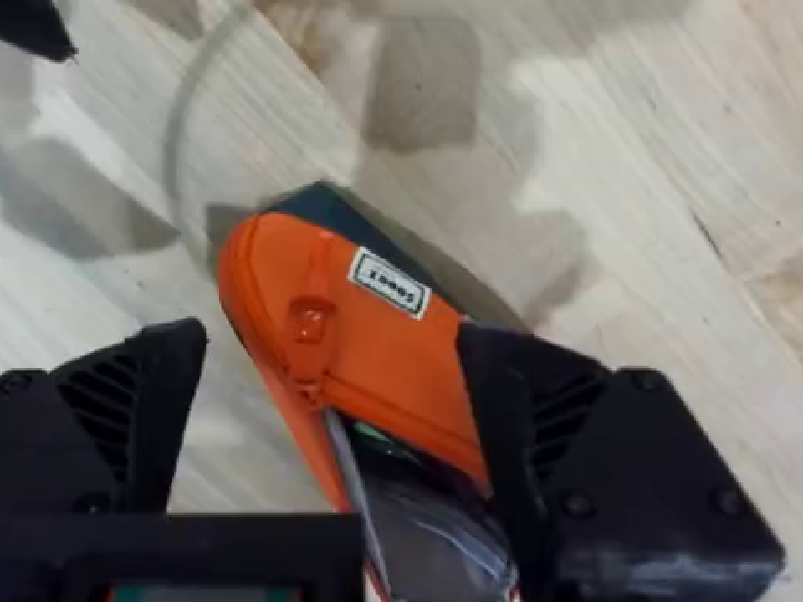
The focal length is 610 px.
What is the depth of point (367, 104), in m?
0.274
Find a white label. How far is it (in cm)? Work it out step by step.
Pixel: (373, 273)
Edge pixels: (353, 262), (426, 304)
Span in the image = √((426 − 353)² + (304 − 262)²) = 84 px
Physical span ≈ 3.6 cm
Depth = focal length × physical span / span in the image = 610 × 3.6 / 84 = 26.1 cm
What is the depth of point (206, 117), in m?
0.283
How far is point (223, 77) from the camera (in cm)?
27.5
